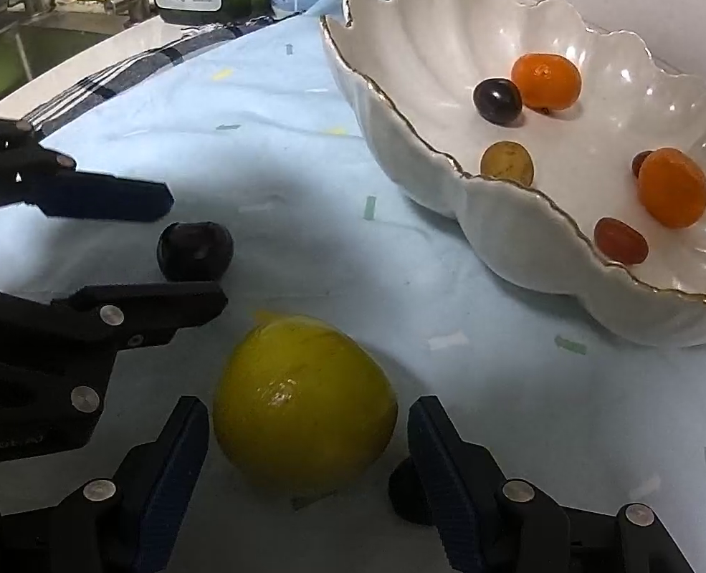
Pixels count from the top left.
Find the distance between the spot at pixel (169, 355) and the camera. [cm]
14.1 cm
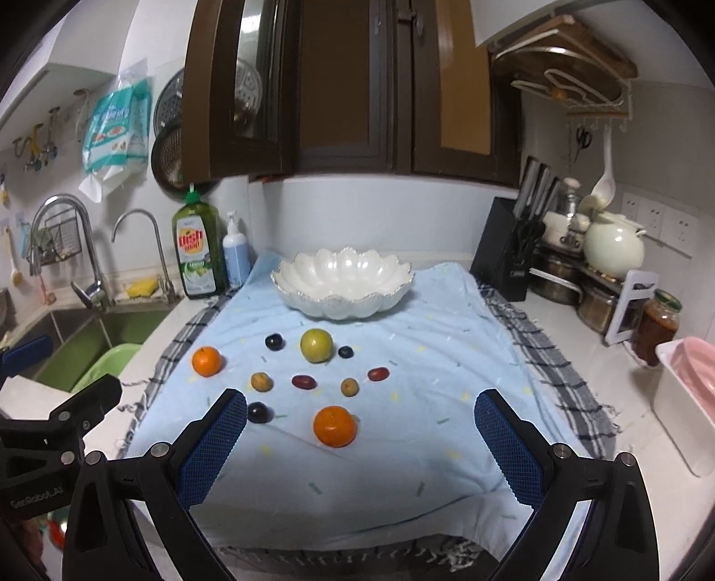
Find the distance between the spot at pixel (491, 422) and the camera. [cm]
8.9 cm
